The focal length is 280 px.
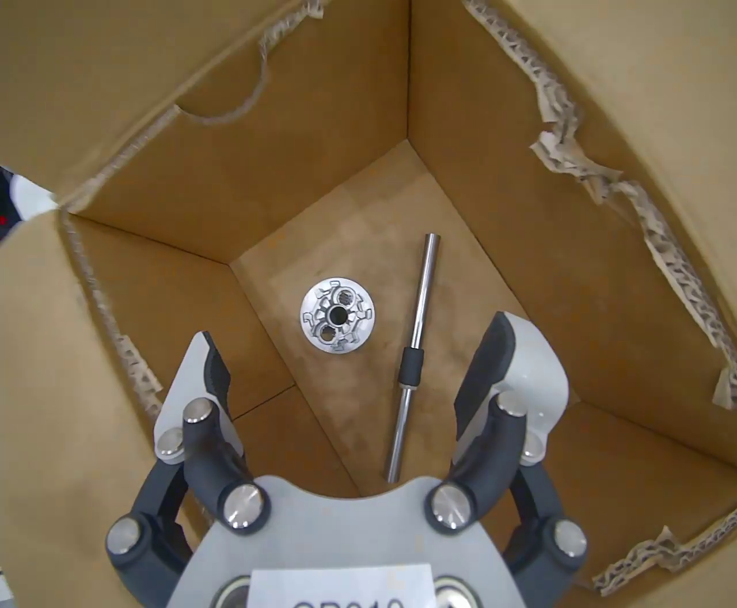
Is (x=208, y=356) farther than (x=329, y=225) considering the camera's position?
No

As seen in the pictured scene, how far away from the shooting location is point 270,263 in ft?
0.97

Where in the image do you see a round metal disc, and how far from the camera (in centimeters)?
[338,315], 27.4 centimeters

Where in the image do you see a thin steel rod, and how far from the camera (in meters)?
[416,350], 0.256 meters

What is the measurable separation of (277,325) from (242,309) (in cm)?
3.8

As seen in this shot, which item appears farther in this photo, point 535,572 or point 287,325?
point 287,325

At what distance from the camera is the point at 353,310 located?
0.27 meters

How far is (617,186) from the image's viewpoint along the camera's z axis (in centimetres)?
11.0

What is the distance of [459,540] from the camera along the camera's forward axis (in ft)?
0.19

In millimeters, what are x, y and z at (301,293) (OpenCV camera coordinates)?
(-61, -7, 289)

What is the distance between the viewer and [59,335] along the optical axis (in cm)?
14.4

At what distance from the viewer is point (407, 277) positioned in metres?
0.28

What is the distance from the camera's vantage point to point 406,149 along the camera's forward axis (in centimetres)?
28.3

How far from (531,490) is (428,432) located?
20.1 cm

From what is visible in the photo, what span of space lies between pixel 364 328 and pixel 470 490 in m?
0.21

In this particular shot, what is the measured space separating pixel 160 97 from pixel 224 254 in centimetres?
16.2

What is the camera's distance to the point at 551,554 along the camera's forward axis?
6.3 centimetres

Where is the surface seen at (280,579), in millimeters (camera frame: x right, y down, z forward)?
(-16, 55, 52)

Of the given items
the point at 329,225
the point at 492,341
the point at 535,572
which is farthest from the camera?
the point at 329,225
